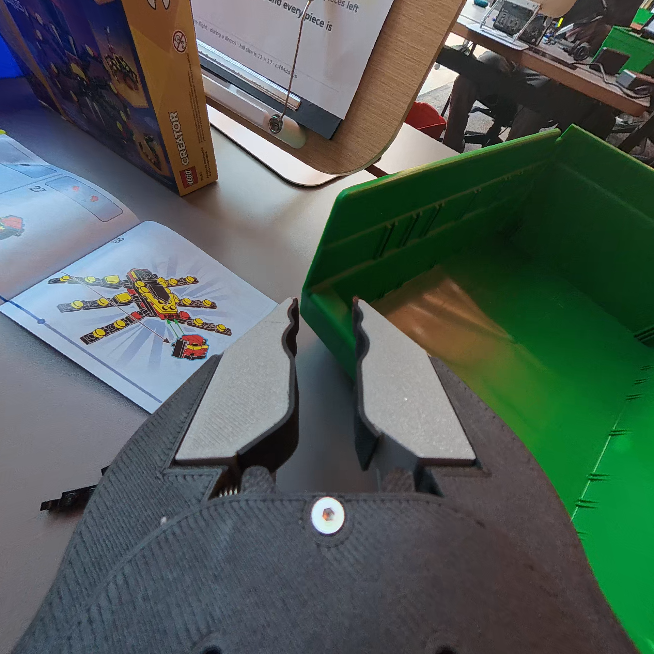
Depth check: which is nearer the camera, the spot at pixel <138, 421> or the spot at pixel <133, 213>?
Answer: The nearer one is the spot at pixel <138, 421>.
Is it the spot at pixel <142, 405> or the spot at pixel <499, 12> that's farther from the camera?
Answer: The spot at pixel <499, 12> is farther.
Is the spot at pixel <570, 227> nearer than 0.4 m to the camera or not?
Answer: Yes
From the camera, how far is the spot at pixel <436, 294>?
Answer: It's roughly 0.24 m from the lens.
How far into the scene is the spot at pixel <31, 61>, counting from the camera?
Answer: Estimated at 0.23 m.
